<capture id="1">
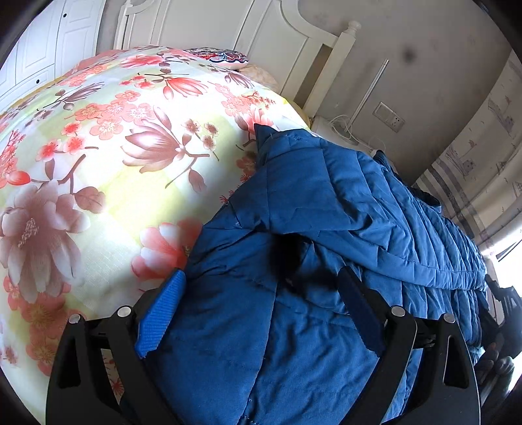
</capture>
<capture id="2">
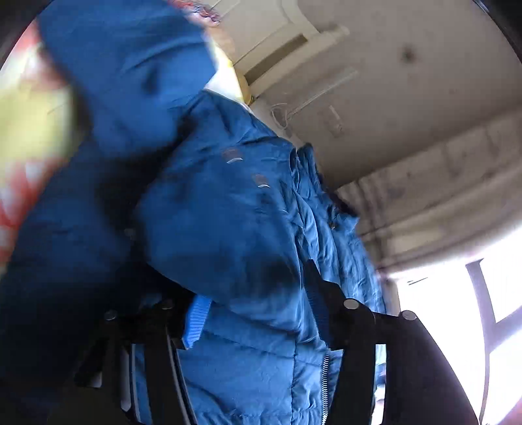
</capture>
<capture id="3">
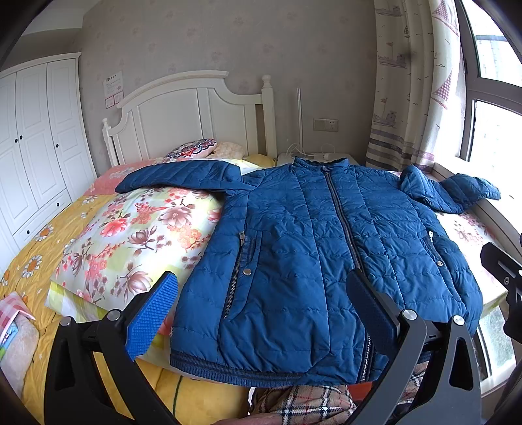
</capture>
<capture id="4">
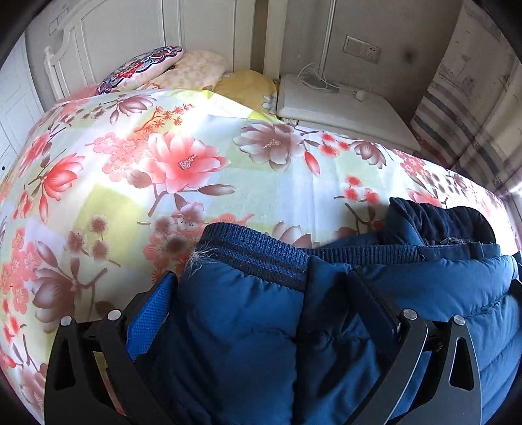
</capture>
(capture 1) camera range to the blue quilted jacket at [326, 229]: 12 centimeters
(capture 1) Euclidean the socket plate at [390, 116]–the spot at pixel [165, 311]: 119 centimeters
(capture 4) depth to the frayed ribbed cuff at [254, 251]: 11 centimeters
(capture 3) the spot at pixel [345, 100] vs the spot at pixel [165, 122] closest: The spot at pixel [345, 100]
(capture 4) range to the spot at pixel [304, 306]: 10 centimeters
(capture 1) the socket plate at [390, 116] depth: 82 centimeters
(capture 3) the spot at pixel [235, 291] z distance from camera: 28 centimeters
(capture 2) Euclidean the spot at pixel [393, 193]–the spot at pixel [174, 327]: 106 centimeters
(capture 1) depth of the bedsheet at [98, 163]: 10 centimeters
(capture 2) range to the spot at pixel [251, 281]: 10 centimeters
